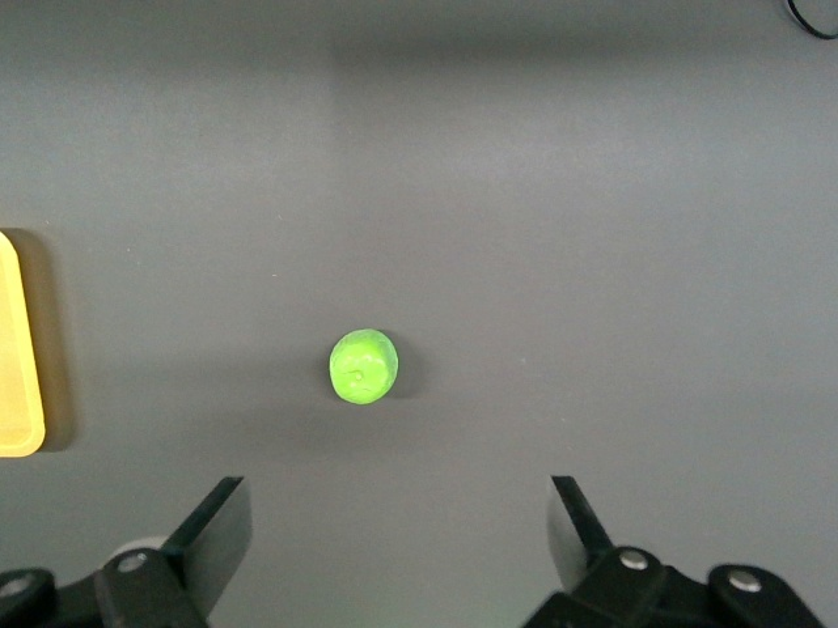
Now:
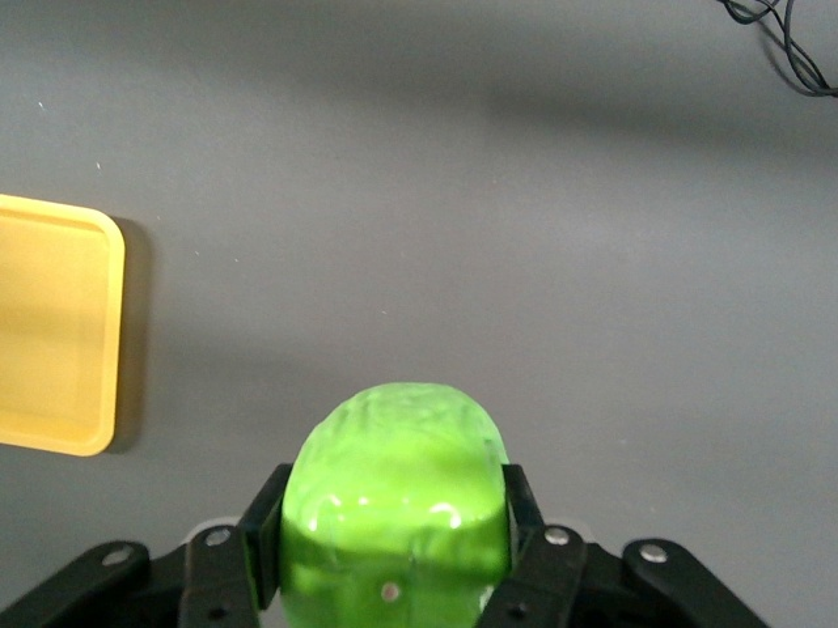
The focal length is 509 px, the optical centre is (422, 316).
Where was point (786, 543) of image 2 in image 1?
[694, 430]
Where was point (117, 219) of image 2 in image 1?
[7, 230]
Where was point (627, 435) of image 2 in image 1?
[526, 352]
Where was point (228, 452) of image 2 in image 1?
[159, 431]
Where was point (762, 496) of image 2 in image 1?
[664, 389]
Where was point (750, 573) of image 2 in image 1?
[667, 464]
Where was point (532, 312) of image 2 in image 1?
[412, 250]
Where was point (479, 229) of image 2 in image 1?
[347, 180]
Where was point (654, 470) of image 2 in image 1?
[557, 382]
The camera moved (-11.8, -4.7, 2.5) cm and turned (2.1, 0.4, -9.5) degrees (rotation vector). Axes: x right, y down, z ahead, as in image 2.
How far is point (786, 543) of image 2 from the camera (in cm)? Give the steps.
Same point in image 1: (694, 430)
Lens distortion: small
With the camera's turn undone = (694, 430) rotated by (-2.1, -0.4, 9.5) degrees = (668, 493)
Parallax in x = 668 - 786 = -118 px
Pixels from centre = 668 - 422 = 246 px
Depth = (focal length × move right - pixels from centre × move ahead) / parallax = (509 × (-11.8) - 246 × 2.5) / (-118) = (-6006.2 - 615) / (-118) = -6621.2 / (-118) = 56.1 cm
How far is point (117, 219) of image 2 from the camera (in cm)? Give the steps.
Same point in image 1: (7, 230)
Lens distortion: small
With the camera's turn undone = (7, 230) rotated by (-2.1, -0.4, 9.5) degrees = (23, 181)
Parallax in x = 23 - 117 = -94 px
Pixels from centre = 23 - 422 = -399 px
Depth = (focal length × move right - pixels from centre × move ahead) / parallax = (509 × (-11.8) - (-399) × 2.5) / (-94) = (-6006.2 - (-997.5)) / (-94) = -5008.7 / (-94) = 53.3 cm
